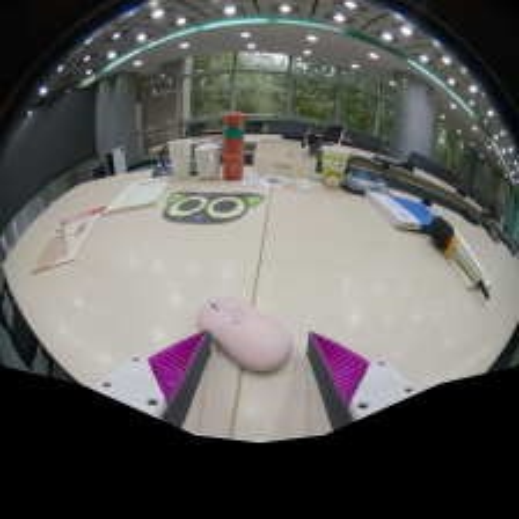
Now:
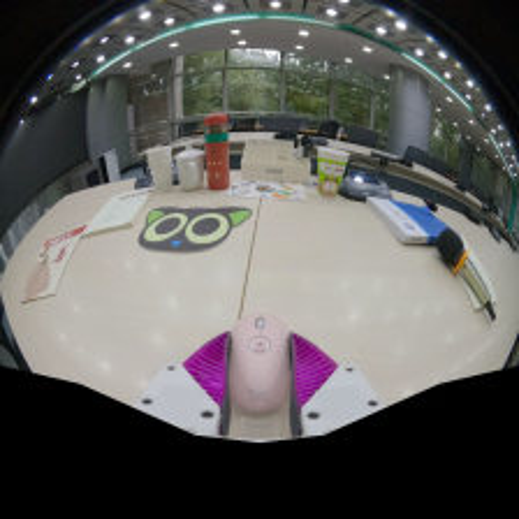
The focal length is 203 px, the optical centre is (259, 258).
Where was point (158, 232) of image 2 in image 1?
[181, 209]
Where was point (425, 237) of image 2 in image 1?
[417, 224]
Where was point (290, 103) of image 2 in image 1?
[297, 107]
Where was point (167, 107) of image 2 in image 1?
[175, 107]
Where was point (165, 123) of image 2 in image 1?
[172, 124]
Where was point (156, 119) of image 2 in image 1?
[163, 119]
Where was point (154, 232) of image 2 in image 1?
[177, 209]
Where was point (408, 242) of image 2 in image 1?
[402, 227]
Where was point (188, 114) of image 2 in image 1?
[195, 115]
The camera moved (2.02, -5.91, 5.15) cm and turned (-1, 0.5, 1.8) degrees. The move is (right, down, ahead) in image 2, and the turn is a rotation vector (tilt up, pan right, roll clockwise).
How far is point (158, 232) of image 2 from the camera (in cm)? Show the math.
Same point in image 1: (181, 209)
Lens distortion: too large to triangulate
Depth by eye ≈ 37.4 cm
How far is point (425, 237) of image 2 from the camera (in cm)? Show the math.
Same point in image 1: (417, 224)
Lens distortion: too large to triangulate
Depth by eye ≈ 35.2 cm
